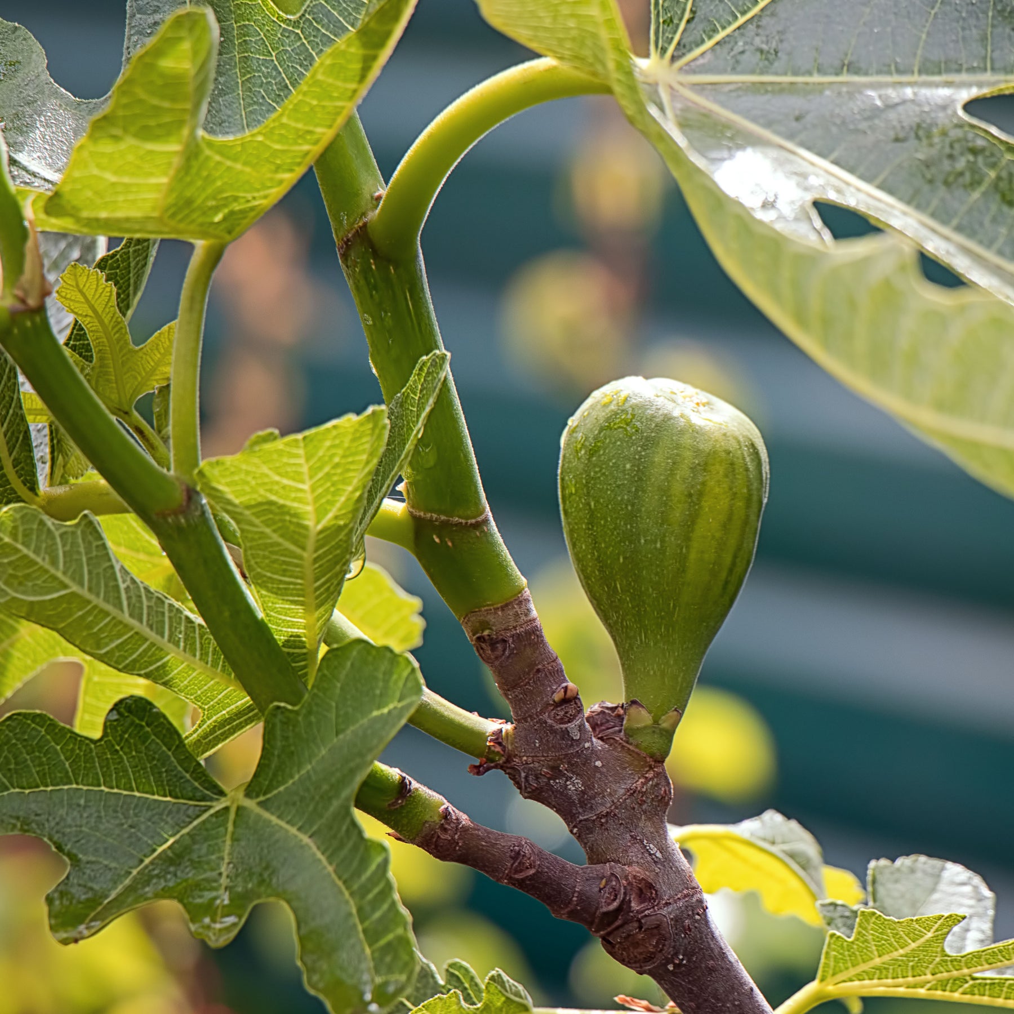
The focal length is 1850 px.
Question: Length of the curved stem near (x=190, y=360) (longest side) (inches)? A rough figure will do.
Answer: 1

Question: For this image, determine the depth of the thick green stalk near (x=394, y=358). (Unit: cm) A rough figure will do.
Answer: 26

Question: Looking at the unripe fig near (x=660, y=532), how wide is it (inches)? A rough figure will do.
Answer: 1

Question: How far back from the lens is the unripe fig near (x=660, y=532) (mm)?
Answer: 268

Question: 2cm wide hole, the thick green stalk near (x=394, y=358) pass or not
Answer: yes

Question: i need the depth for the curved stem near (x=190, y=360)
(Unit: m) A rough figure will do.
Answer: 0.23

